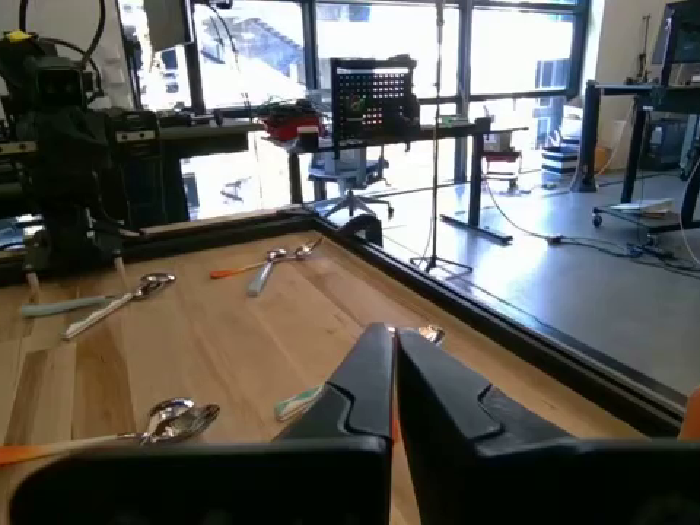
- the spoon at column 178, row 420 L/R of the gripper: Left
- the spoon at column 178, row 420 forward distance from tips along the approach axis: 20 cm
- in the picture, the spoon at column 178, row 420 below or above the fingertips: Below
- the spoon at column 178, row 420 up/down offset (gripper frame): Down: 18 cm
